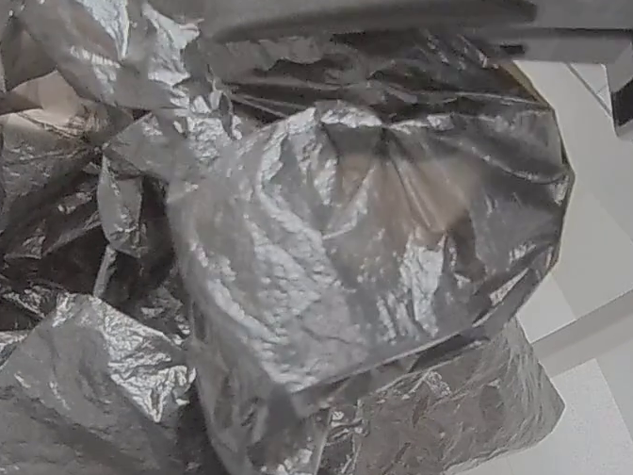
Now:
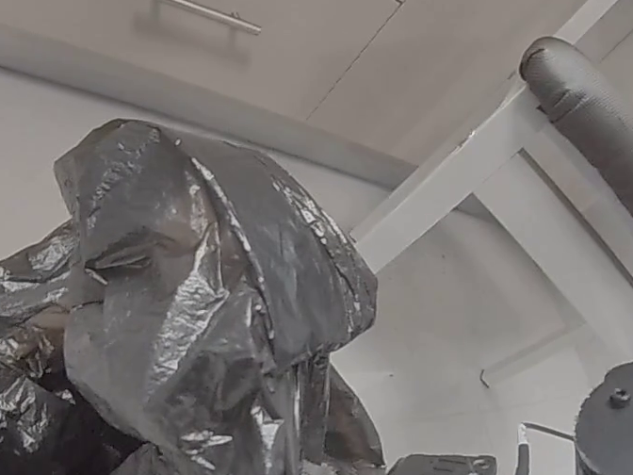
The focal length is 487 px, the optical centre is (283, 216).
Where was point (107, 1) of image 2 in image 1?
out of view
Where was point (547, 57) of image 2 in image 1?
out of view
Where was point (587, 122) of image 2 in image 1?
out of view
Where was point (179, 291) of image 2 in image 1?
moved
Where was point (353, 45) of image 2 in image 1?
out of view
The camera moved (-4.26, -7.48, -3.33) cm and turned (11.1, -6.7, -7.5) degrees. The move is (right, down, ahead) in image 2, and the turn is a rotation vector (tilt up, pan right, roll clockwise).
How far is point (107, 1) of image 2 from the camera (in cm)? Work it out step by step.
Same point in image 1: out of view, so can't triangulate
Depth ≈ 49.8 cm
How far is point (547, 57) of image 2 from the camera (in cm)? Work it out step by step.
Same point in image 1: out of view, so can't triangulate
Depth ≈ 23.9 cm
